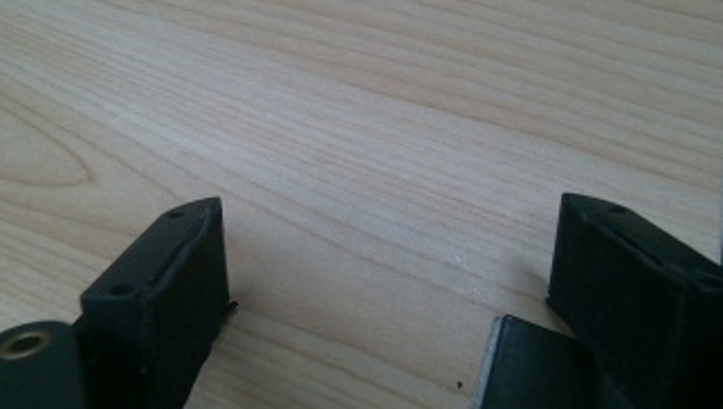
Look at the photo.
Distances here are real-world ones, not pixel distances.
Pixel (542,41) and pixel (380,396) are 0.11 m apart.
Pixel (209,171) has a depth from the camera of 0.12 m.
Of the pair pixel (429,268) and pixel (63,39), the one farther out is pixel (63,39).
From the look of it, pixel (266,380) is 0.10 m from the camera.
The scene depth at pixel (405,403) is 0.10 m.
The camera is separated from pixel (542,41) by 0.15 m.
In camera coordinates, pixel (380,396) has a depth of 0.10 m.
